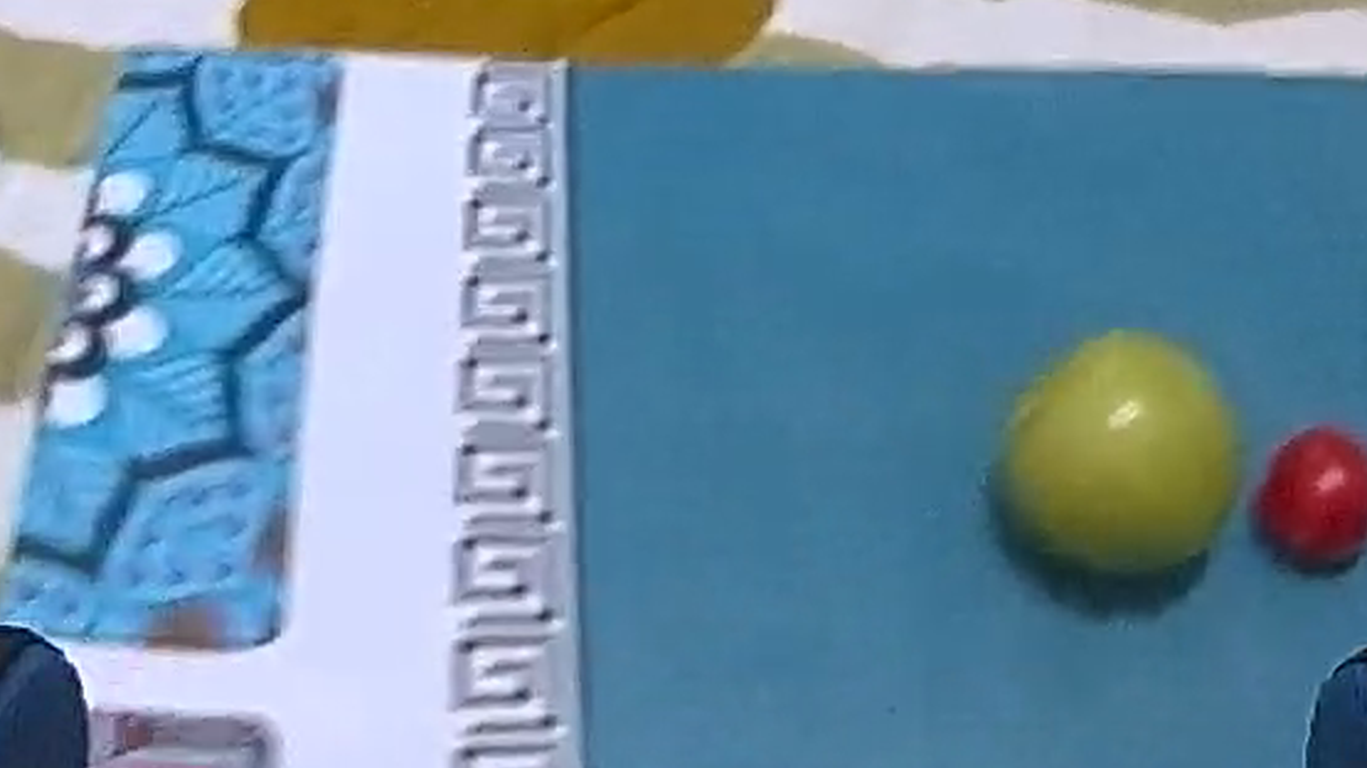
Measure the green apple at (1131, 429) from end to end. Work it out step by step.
Physical size ≈ 5.2 cm
Edges: (1085, 569), (1161, 340)
Apparent size = √((1161 − 1085)² + (569 − 340)²) = 241 px
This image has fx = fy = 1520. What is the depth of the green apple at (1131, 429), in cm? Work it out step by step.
Distance = focal length × physical size / apparent size = 1520 × 5.2 / 241 = 32.8 cm
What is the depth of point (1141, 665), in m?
0.323
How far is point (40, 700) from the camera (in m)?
0.100
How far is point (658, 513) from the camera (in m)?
0.339
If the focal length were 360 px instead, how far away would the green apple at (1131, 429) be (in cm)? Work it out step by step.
Distance = focal length × physical size / apparent size = 360 × 5.2 / 241 = 7.8 cm
